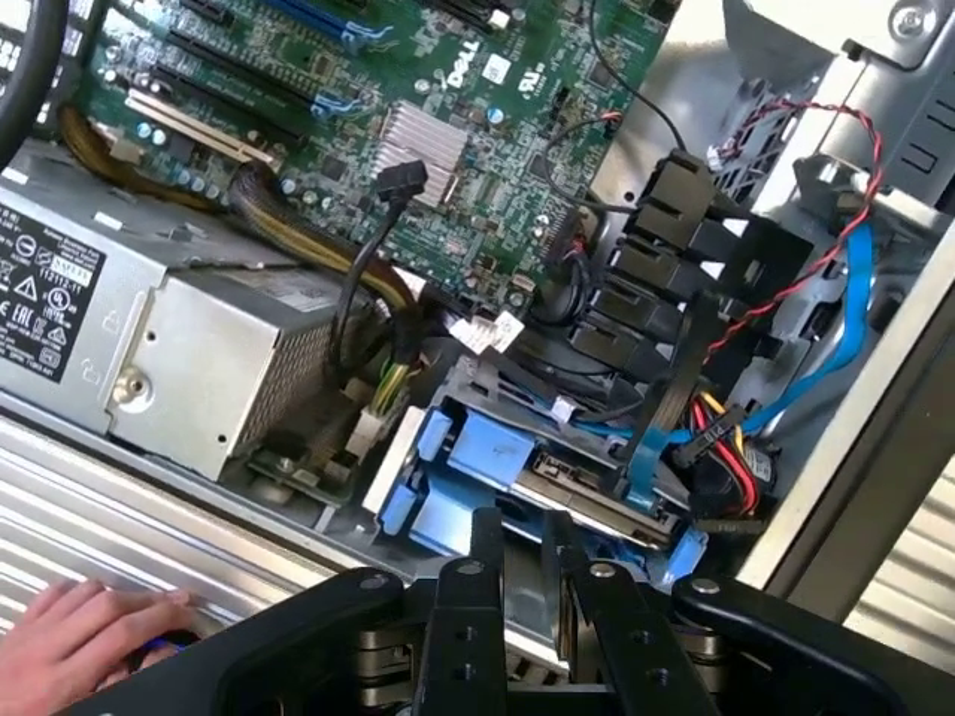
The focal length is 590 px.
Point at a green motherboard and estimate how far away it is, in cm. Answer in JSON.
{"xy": [345, 90], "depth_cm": 32.9}
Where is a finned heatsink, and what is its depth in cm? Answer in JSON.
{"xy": [415, 142], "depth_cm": 32.4}
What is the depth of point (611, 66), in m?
0.32
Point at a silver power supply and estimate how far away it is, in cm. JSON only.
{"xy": [196, 330], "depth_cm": 20.3}
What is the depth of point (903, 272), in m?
0.21
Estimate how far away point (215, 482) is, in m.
0.22
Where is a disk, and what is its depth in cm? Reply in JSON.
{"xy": [591, 497], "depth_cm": 22.5}
